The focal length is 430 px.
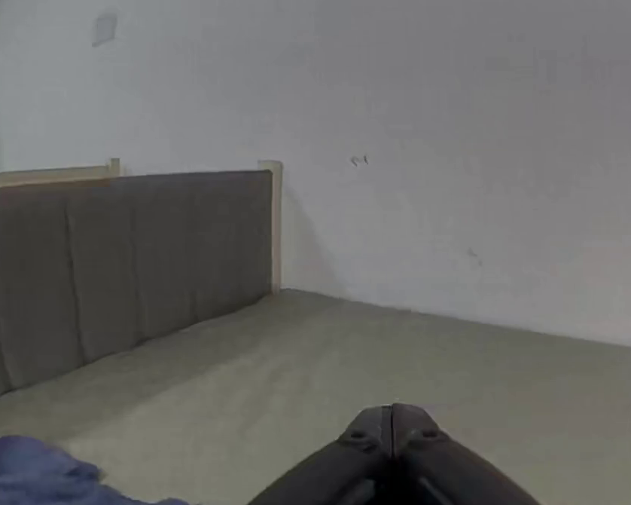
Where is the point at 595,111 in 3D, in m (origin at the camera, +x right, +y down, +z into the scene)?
(0.613, -0.317, 0.775)

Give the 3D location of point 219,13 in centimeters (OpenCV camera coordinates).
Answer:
(-36.1, -81.8, 133.1)

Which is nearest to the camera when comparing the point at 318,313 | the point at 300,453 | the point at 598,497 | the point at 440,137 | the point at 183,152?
the point at 598,497

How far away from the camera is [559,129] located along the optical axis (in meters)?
0.83

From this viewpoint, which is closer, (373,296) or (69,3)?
(373,296)

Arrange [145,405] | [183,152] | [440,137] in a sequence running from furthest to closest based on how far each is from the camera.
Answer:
[183,152], [440,137], [145,405]

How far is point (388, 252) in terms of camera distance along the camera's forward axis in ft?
3.70

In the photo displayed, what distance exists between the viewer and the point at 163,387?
2.351 feet

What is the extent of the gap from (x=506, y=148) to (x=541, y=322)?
432 mm

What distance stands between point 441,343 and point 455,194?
36.4cm

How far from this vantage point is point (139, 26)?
1588 mm

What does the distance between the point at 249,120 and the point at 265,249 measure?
16.49 inches

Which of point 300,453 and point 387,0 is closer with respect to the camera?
point 300,453

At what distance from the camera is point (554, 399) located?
0.63m

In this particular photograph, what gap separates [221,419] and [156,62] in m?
1.45

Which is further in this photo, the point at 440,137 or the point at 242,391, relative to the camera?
the point at 440,137

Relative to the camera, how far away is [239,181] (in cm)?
111.1

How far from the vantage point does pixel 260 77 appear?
126.8 centimetres

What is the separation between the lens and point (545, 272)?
90.3 cm

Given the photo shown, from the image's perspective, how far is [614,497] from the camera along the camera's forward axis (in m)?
0.39

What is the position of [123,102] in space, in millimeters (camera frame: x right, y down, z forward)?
(-864, -636, 1708)

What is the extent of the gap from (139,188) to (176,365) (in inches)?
14.48

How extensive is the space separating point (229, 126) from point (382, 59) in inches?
22.50
